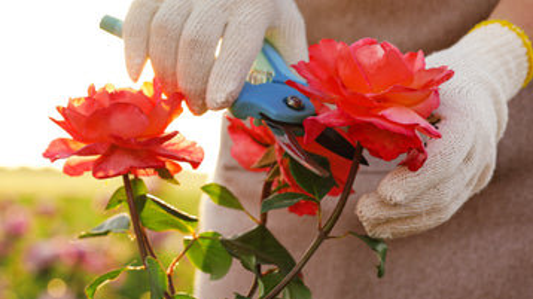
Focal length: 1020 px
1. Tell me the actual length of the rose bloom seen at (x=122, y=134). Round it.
I make the rose bloom seen at (x=122, y=134) about 10 centimetres.
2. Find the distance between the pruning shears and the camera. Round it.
72 centimetres from the camera.
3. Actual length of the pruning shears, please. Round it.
20 centimetres.
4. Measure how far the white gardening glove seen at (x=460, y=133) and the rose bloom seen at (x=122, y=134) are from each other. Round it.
About 24 centimetres apart.
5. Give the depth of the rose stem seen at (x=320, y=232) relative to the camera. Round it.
Looks like 64 centimetres.
